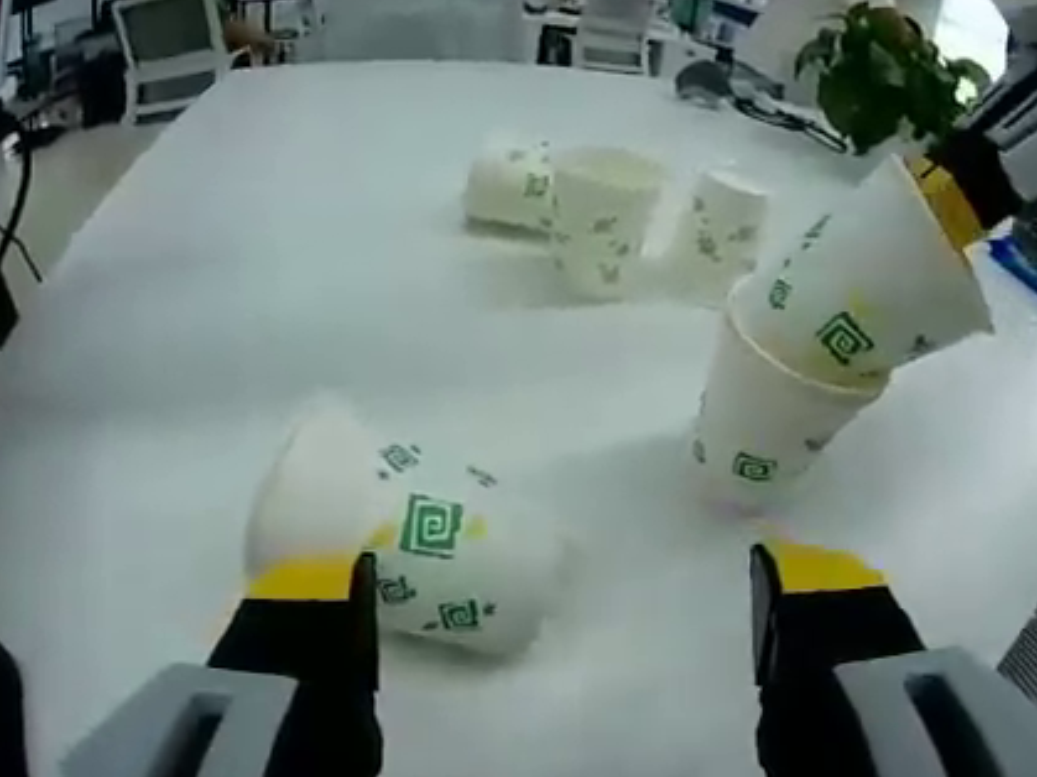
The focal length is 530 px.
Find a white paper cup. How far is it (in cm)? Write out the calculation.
Location: (511, 176)
Opposite edges: (507, 142), (507, 223)
Span in the image = 223 - 142 = 81 px
Actual span ~ 6.0 cm
Depth = focal length * actual span / span in the image = 530 * 6.0 / 81 = 39.3 cm
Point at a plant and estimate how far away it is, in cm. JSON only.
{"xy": [884, 77], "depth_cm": 62.2}
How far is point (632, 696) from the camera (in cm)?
14.4
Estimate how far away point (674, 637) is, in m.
0.164
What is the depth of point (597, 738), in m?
0.129
